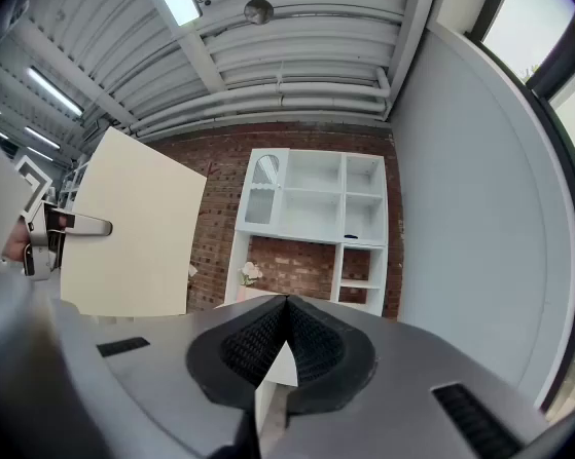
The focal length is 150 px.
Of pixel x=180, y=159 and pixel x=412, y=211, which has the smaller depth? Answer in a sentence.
Pixel x=412, y=211 is closest.
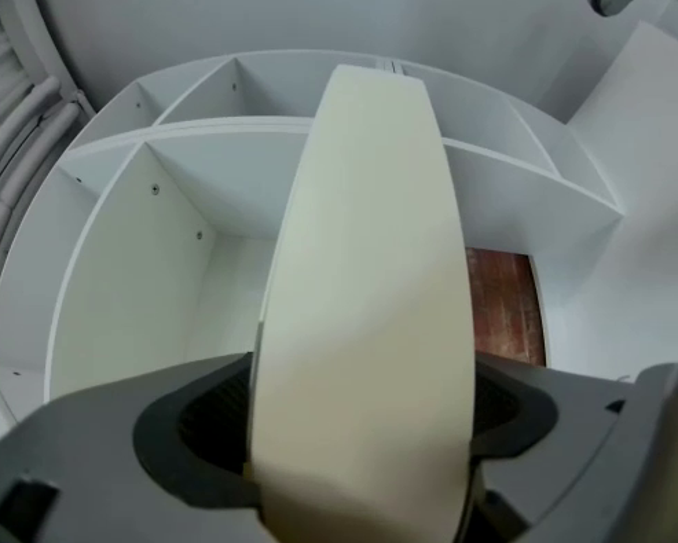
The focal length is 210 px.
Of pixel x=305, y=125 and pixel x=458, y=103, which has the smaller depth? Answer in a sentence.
Pixel x=305, y=125 is closest.
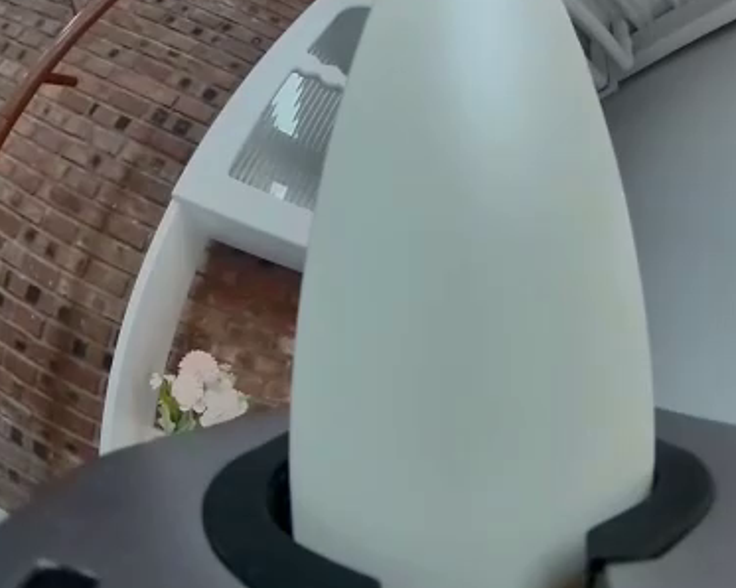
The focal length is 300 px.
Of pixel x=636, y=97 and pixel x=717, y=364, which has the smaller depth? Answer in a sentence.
Pixel x=717, y=364 is closest.
